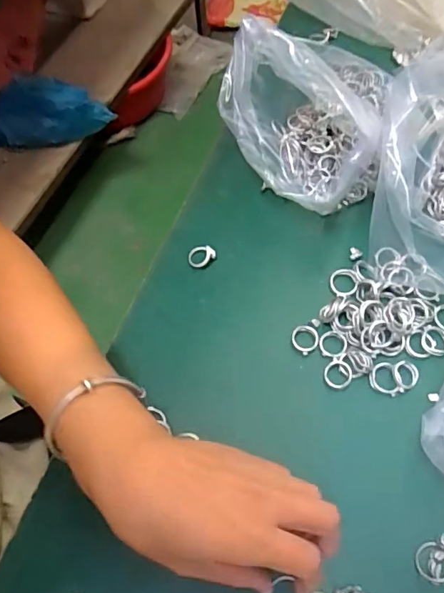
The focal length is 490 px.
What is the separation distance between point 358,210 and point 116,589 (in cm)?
33.3

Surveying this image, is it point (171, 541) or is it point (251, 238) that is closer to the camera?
point (171, 541)

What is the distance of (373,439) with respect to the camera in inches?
13.22

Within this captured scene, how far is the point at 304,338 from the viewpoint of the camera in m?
0.362

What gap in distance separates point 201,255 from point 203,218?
0.040 meters

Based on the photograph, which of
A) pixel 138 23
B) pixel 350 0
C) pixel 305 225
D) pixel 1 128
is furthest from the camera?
pixel 138 23

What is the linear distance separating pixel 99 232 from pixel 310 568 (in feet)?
3.819

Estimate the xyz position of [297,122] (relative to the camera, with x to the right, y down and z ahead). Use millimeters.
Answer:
(69, -158, 445)

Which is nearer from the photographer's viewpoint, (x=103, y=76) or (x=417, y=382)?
(x=417, y=382)

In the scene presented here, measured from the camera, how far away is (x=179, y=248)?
1.306 ft

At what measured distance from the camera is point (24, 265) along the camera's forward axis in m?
0.322

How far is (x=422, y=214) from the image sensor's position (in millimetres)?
405

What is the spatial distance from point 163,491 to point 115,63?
150.1 cm

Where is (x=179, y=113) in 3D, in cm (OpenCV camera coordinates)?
(-12.3, -54.3, 147.8)

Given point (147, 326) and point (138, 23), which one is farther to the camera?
point (138, 23)

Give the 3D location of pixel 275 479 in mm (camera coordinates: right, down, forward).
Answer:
(29, 98, 258)

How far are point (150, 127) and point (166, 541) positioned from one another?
4.608ft

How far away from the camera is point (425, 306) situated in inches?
14.42

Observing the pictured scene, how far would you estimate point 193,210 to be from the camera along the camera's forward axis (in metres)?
0.422

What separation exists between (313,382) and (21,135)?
1066mm

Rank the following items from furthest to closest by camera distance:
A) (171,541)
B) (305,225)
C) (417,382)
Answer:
1. (305,225)
2. (417,382)
3. (171,541)

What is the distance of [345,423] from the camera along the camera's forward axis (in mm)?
344

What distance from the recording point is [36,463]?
0.406m
